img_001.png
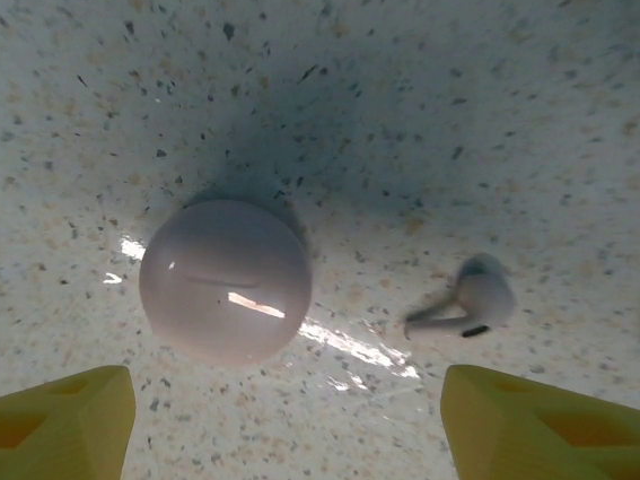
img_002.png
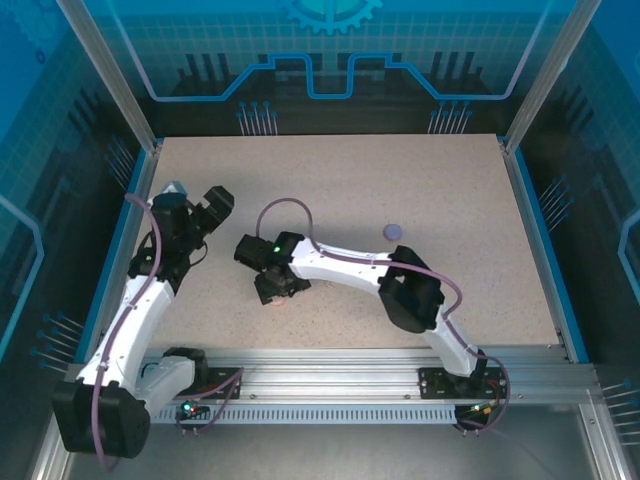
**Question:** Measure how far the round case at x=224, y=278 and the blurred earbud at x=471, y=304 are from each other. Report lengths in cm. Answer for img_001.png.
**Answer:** 7.3 centimeters

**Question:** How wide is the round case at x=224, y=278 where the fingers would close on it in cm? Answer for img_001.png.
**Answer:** 4.9 centimeters

